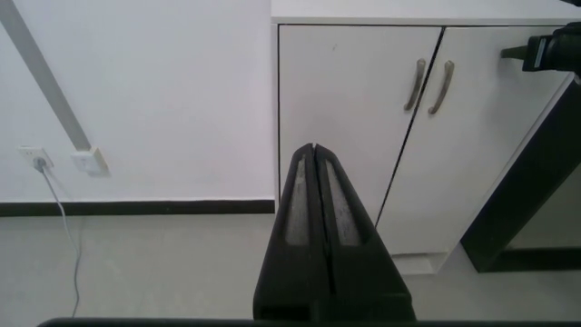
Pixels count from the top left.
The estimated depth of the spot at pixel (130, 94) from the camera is 802 millimetres.
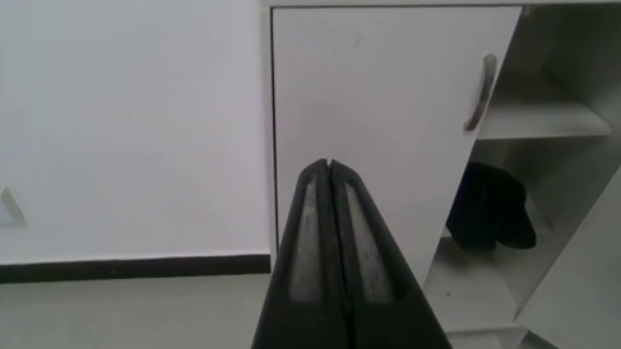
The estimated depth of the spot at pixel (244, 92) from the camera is 764 millimetres.
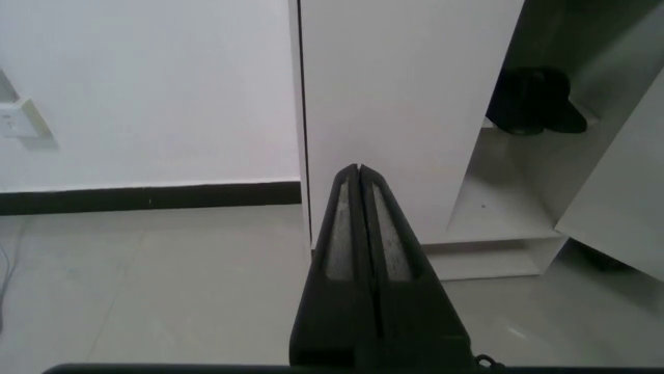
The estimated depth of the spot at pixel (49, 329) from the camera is 676 millimetres.
